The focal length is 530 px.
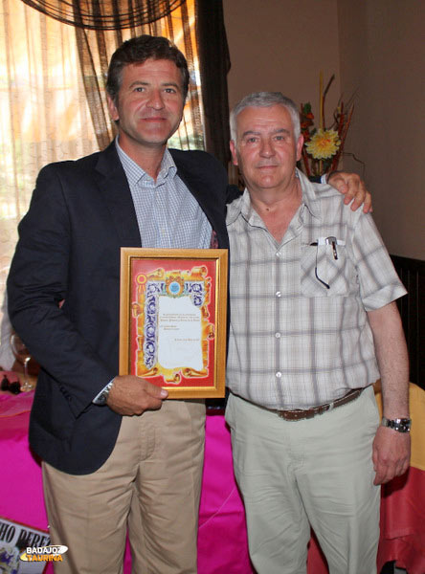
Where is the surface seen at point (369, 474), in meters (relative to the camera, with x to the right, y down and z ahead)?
(0.46, 0.55, 1.55)

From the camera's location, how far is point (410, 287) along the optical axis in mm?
3377

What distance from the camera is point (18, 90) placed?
3961 millimetres

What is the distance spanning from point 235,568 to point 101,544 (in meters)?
0.69

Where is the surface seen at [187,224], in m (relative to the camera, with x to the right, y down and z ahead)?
(-0.07, -0.18, 1.56)

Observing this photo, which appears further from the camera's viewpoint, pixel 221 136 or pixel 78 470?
pixel 221 136

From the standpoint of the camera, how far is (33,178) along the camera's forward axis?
402cm

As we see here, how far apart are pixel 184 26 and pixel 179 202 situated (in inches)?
122

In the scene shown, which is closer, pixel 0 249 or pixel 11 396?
pixel 11 396

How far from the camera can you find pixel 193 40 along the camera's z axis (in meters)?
4.17

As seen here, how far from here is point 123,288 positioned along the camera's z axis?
1354 mm

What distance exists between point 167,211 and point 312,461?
2.73 ft

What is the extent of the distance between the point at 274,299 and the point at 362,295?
0.26 meters

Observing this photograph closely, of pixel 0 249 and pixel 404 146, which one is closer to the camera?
pixel 404 146

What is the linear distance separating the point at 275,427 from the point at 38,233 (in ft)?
2.78

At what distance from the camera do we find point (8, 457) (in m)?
1.70

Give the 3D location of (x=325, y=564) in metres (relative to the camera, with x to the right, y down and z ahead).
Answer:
(0.40, 0.99, 1.90)

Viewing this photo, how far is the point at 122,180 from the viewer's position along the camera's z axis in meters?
1.48

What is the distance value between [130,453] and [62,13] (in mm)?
3589

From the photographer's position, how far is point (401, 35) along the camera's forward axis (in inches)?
129

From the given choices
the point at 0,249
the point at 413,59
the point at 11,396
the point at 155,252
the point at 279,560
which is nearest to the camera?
the point at 155,252

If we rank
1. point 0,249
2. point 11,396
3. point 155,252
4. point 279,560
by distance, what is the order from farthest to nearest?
1. point 0,249
2. point 11,396
3. point 279,560
4. point 155,252

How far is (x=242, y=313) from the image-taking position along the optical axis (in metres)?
1.58
